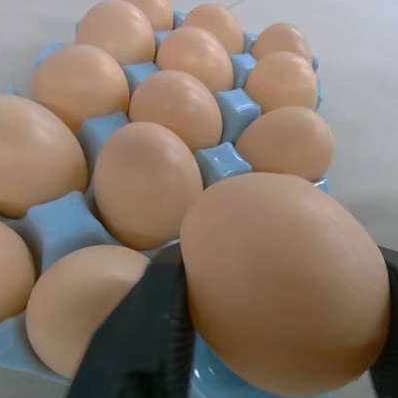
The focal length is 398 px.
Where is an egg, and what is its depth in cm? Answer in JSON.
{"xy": [282, 281], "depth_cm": 7.0}
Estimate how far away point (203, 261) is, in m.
0.08
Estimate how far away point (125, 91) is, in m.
0.17
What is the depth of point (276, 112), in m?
0.18
